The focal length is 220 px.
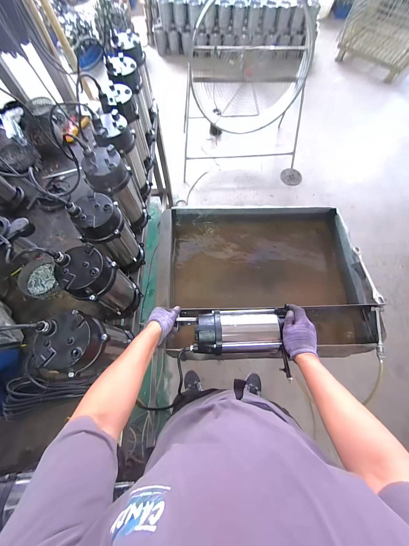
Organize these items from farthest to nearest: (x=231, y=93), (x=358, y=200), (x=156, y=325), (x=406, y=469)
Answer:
(x=358, y=200)
(x=231, y=93)
(x=156, y=325)
(x=406, y=469)

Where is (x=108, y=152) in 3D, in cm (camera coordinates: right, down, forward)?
(-27.8, -35.1, 63.4)

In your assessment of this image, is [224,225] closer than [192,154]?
Yes

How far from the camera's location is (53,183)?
948 mm

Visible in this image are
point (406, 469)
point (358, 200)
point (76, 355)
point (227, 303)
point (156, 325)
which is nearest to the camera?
point (406, 469)

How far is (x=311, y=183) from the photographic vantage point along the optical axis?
82.44 inches

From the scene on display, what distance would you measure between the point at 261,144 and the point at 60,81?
197.0cm

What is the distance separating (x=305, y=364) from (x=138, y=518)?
16.91 inches

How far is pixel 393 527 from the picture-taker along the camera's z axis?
194mm

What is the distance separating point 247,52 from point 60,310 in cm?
192.3

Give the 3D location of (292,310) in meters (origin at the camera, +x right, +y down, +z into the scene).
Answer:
(0.250, 0.108, 0.623)

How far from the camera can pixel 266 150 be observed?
242.6cm

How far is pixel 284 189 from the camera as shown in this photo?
204.7 cm

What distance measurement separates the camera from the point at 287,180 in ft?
6.804

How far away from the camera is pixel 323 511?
0.650 ft

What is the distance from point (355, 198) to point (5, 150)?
2.488 metres

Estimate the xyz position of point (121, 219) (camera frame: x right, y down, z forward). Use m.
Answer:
(-0.233, -0.150, 0.610)

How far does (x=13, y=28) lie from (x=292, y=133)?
7.651 feet

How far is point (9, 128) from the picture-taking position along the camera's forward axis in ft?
3.038

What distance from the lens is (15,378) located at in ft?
2.171

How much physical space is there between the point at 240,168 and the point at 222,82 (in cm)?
68.4

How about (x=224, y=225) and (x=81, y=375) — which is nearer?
(x=81, y=375)
